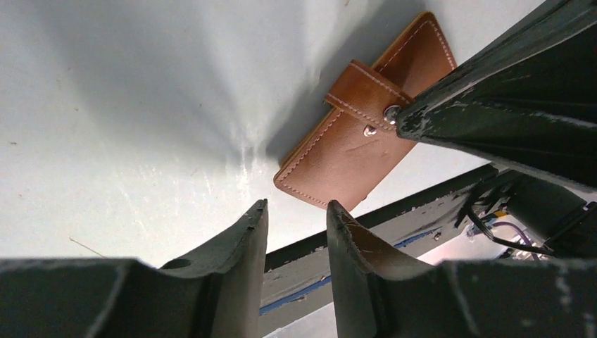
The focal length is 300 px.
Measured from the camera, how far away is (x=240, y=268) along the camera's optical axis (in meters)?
0.08

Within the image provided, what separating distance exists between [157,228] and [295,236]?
3.79 inches

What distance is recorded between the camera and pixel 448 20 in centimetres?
15.3

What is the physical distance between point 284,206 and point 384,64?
99mm

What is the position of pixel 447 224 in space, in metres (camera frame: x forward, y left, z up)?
(0.354, -0.172, -0.064)

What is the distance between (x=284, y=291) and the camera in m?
0.26

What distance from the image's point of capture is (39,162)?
0.10 meters

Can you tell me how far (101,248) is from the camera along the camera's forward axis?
140 mm

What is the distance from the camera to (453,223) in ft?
1.19

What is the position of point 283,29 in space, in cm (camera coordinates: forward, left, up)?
(11.4, 0.7, 5.3)

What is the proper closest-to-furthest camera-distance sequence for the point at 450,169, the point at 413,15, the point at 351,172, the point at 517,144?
the point at 517,144 < the point at 413,15 < the point at 351,172 < the point at 450,169

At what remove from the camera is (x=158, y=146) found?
0.12 m

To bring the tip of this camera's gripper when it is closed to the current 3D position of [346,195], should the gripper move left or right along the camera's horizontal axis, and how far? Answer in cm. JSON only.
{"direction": "right", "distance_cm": 2.9}

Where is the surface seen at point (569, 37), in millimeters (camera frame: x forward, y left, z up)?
(93, -83, 41)

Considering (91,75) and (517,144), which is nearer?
(91,75)

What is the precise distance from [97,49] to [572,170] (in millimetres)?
166

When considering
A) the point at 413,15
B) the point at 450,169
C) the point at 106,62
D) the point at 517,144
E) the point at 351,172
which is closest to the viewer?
the point at 106,62

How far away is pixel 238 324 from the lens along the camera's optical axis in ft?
0.27

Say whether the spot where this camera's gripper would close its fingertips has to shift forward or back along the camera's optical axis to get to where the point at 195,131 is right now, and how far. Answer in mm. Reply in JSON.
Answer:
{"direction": "back", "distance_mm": 25}

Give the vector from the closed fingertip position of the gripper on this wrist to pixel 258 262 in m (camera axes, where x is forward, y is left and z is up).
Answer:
(-0.034, 0.015, -0.016)

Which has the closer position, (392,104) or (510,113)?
(510,113)

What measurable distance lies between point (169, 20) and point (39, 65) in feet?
0.13

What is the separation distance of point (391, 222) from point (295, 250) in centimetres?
10.1

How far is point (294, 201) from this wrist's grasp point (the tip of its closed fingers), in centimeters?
4.0

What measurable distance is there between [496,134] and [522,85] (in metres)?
0.02

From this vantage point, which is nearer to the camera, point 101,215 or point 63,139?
point 63,139

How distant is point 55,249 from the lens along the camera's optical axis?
0.13 meters
